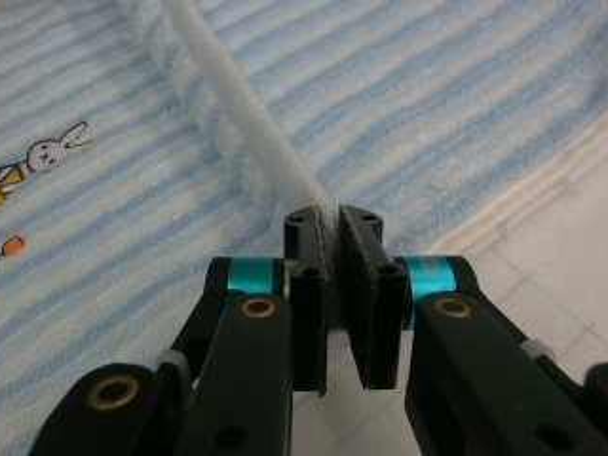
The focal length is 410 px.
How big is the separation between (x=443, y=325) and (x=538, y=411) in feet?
0.06

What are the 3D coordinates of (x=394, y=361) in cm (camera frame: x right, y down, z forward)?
(1.7, 2.6, 8.0)

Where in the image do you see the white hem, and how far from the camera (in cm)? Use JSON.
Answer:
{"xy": [247, 105], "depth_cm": 14.6}

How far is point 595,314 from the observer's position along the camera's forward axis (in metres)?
0.12

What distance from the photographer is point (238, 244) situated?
0.12 metres

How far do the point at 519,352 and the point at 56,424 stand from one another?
6.0 centimetres

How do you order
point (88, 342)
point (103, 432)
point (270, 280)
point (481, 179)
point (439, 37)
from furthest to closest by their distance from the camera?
point (439, 37) → point (481, 179) → point (88, 342) → point (270, 280) → point (103, 432)

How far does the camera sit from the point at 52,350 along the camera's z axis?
120 millimetres

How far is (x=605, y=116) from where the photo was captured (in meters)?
0.15

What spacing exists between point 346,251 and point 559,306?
0.07 m

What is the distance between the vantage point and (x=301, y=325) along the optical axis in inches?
3.05

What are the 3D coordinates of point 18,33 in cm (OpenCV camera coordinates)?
(-14.9, -10.1, 20.7)

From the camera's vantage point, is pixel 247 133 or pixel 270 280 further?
pixel 247 133

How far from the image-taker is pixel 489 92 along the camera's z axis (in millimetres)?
165

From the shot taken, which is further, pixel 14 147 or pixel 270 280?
pixel 14 147

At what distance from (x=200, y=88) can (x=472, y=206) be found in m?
0.11

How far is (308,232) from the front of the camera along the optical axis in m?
0.09

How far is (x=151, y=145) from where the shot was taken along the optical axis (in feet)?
0.53
